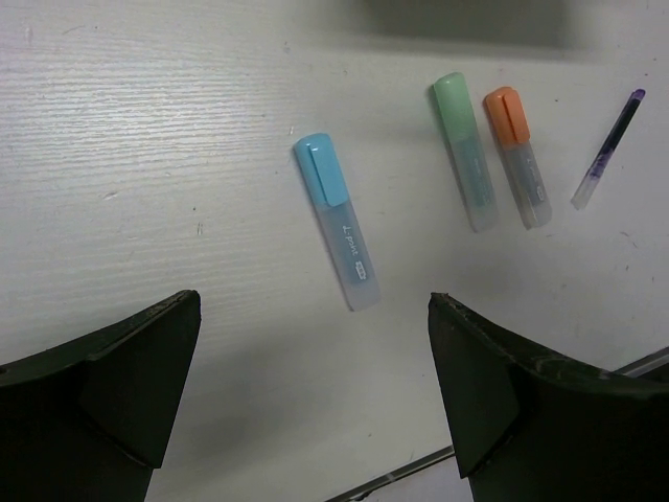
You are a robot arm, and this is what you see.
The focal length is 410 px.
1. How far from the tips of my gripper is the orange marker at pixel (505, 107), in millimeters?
It's 251mm.
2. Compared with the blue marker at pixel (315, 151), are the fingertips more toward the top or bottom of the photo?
The fingertips are closer to the bottom edge than the blue marker at pixel (315, 151).
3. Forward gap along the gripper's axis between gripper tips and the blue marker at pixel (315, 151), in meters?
Roughly 0.123m ahead of the tips.
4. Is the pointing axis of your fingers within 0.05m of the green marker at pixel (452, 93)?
no
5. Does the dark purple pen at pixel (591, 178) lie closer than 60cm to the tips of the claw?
yes
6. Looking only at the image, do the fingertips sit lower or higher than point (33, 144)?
In the image, the fingertips appear lower than point (33, 144).
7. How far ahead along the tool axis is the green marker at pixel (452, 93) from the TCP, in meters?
I'd say 0.188m.
